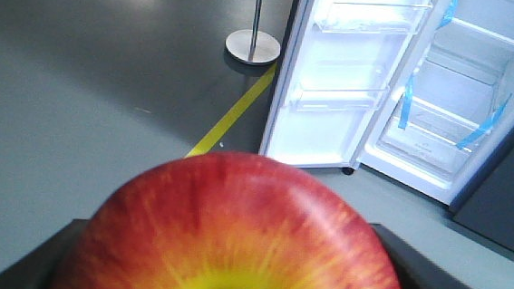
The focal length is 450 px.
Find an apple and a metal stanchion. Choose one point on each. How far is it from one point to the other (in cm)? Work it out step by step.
Apple: pixel (224, 263), depth ≈ 8.3 cm
Metal stanchion: pixel (252, 47), depth ≈ 214.4 cm
Difference across the image ≈ 49.6 cm
Depth difference = 214.4 − 8.3 = 206.1 cm
Total distance = √(difference across the image² + depth difference²) = √(49.6² + 206.1²) = 212.0 cm
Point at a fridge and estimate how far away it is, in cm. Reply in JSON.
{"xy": [397, 81], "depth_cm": 136.8}
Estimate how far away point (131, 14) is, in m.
2.323
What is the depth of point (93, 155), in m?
1.636
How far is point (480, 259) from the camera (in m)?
1.512
